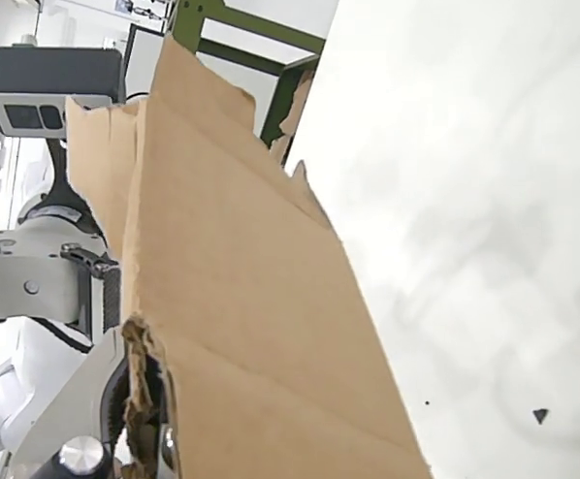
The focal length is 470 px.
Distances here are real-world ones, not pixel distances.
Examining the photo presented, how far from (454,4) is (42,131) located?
0.332m

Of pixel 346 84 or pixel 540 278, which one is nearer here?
pixel 540 278

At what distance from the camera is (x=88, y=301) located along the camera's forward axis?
0.731 ft

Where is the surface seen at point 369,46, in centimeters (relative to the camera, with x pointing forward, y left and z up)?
(53.1, -7.3, 19.3)

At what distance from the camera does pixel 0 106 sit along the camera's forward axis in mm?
206

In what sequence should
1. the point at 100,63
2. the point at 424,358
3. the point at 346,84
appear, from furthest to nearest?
1. the point at 346,84
2. the point at 424,358
3. the point at 100,63

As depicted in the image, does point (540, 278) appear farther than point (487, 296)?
No

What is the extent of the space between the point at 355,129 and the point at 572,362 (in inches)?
12.68

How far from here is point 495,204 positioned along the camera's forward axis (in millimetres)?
327

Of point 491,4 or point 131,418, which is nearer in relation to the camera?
point 131,418

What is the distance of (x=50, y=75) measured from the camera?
0.684 ft

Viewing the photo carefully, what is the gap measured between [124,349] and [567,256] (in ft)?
0.804

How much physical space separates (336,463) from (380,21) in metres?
0.514

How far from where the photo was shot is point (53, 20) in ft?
19.189

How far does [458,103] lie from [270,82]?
977 millimetres

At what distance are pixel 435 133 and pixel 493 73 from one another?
0.055 metres

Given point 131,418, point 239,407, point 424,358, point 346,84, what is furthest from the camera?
point 346,84

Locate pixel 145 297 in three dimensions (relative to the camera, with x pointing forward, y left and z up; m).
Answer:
(0.075, 0.024, -0.009)

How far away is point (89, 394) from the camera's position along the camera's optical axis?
0.087m

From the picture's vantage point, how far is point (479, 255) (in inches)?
12.80

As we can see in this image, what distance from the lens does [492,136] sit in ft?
1.128

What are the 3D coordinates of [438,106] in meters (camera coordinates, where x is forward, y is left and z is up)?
(0.403, -0.106, 0.098)

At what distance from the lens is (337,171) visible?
53.3cm
